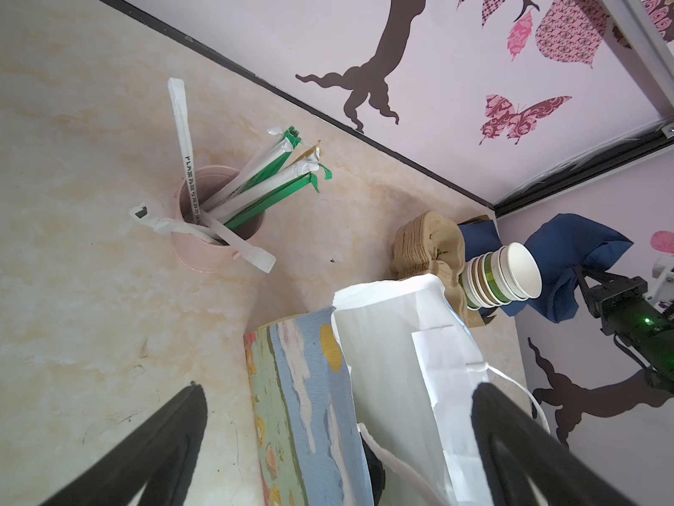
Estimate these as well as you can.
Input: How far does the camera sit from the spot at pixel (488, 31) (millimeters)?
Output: 484 mm.
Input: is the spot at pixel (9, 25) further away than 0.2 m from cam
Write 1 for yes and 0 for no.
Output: 1
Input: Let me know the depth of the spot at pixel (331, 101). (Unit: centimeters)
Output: 60.9 cm.
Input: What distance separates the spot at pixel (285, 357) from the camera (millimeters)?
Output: 272 mm.
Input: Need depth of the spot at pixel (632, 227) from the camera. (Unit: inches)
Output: 25.7 in.
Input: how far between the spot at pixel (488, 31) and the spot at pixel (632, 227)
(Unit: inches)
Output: 21.5 in.
